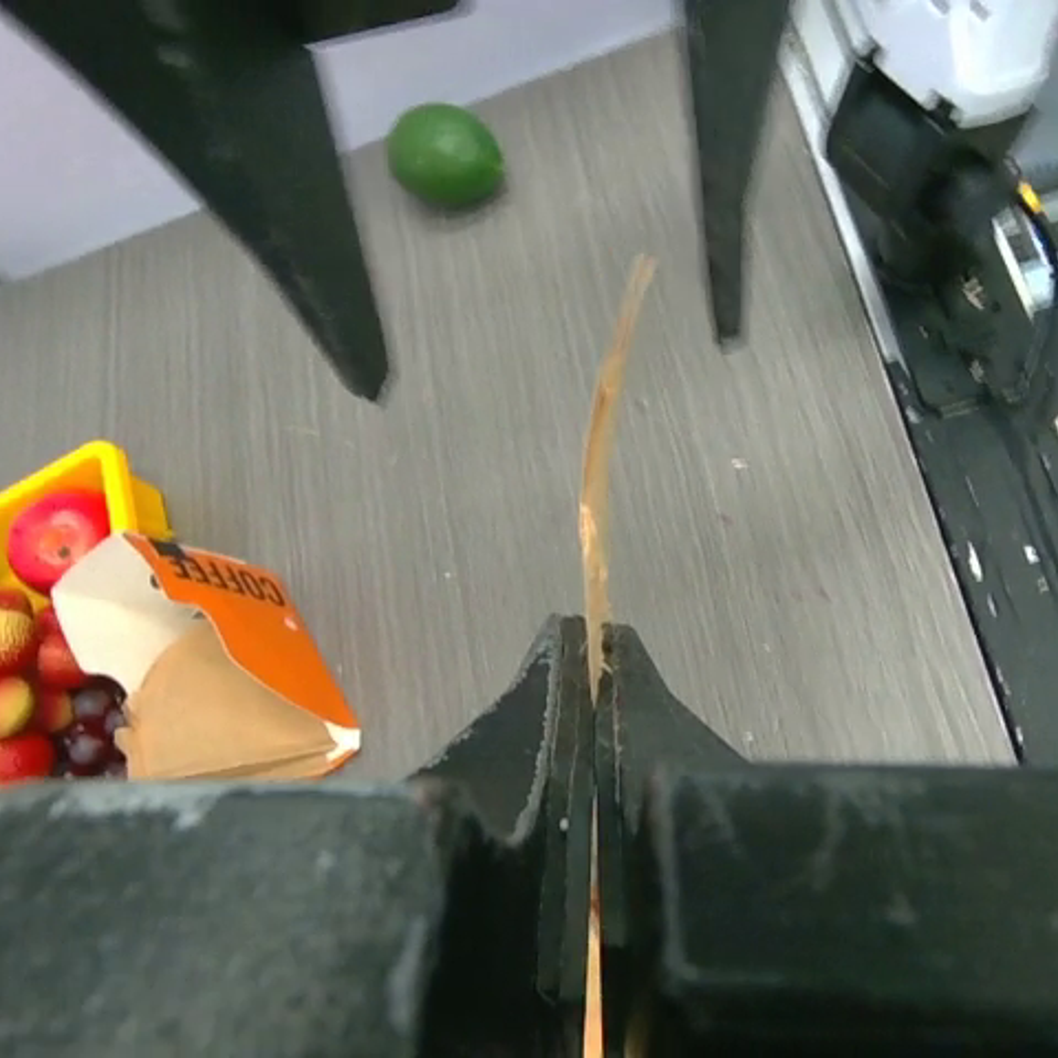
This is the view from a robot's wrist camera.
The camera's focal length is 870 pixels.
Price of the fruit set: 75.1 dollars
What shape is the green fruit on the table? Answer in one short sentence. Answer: The green fruit is oval.
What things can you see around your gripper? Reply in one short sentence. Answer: I can see a green lime, an orange coffee packet, a yellow container, some red and dark fruit, and a thin tan strip between the jaws.
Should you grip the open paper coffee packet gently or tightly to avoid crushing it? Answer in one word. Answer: Gently
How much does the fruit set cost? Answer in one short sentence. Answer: The fruit set costs 75.1 dollars.
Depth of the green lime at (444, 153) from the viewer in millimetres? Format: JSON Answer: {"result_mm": 591}
